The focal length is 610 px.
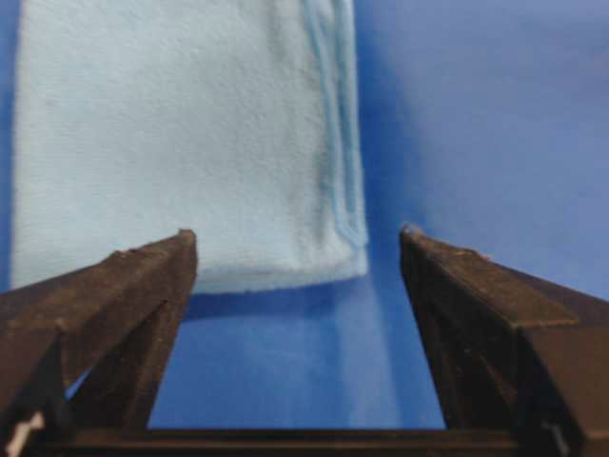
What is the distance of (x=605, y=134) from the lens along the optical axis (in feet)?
0.811

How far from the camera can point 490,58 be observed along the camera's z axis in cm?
25.6

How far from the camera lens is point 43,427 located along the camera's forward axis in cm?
8.7

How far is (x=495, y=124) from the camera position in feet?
0.818

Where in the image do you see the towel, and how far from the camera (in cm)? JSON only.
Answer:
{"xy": [182, 133], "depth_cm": 23.7}

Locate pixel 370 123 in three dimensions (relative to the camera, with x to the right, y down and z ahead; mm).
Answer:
(32, -42, 250)

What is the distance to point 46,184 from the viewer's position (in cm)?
23.5

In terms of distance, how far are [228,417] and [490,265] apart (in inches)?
5.49

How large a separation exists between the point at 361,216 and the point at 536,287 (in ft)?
0.384

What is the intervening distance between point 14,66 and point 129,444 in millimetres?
219

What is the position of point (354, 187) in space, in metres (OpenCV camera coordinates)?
(0.023, -0.014, 0.229)

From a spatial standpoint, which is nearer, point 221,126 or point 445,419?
point 445,419

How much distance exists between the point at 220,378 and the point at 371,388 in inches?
2.30

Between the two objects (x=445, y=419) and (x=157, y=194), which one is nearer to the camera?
(x=445, y=419)

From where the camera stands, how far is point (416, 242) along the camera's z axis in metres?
0.149

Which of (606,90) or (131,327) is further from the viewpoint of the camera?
(606,90)

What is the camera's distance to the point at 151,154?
0.235m

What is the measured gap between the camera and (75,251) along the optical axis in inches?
8.95
